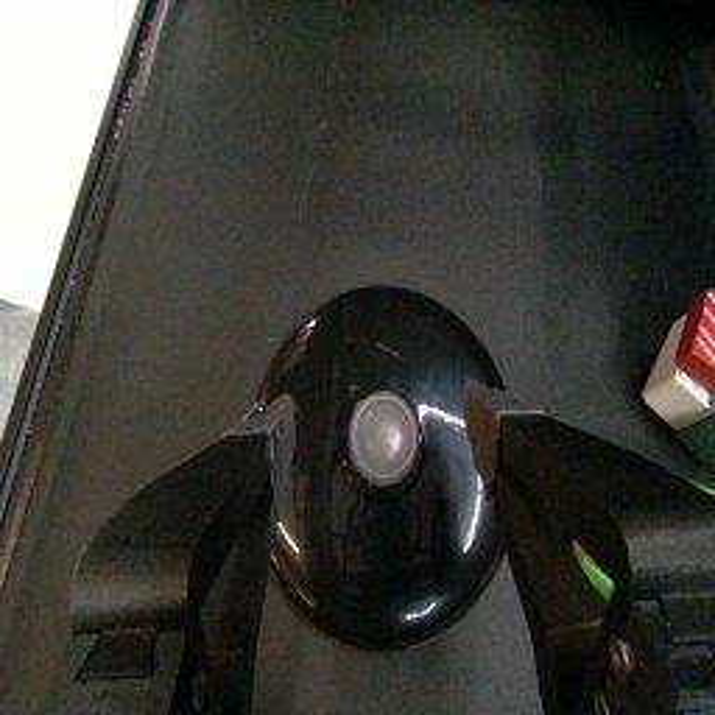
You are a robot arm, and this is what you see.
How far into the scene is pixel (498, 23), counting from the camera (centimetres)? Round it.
28
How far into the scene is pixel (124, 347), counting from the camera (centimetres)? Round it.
22
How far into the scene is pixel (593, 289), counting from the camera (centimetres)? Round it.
23
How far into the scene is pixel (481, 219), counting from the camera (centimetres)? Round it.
24
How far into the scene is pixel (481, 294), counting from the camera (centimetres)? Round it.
23
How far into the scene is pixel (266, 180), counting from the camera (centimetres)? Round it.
25
